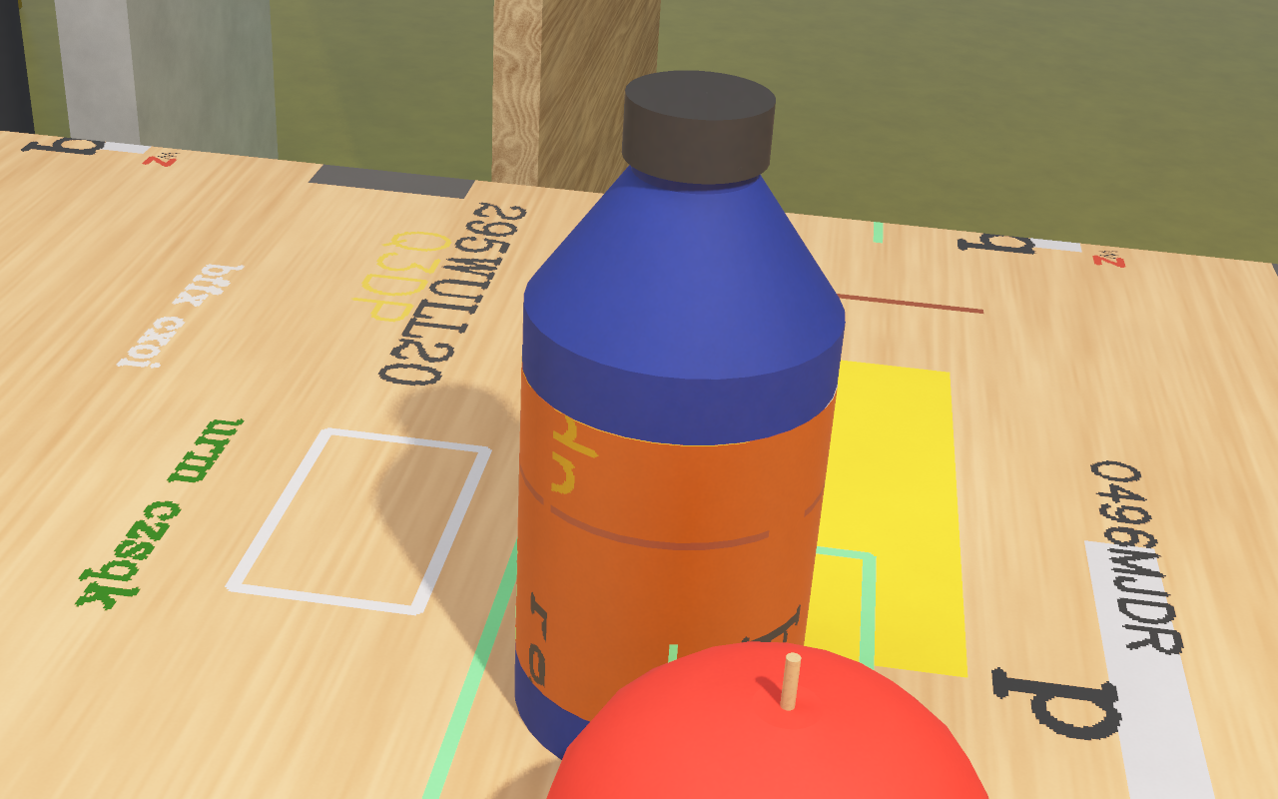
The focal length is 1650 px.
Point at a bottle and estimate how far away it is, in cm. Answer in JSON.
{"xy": [670, 410], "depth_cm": 32.3}
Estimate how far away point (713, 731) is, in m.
0.273
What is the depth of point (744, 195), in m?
0.326
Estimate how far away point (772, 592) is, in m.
0.353
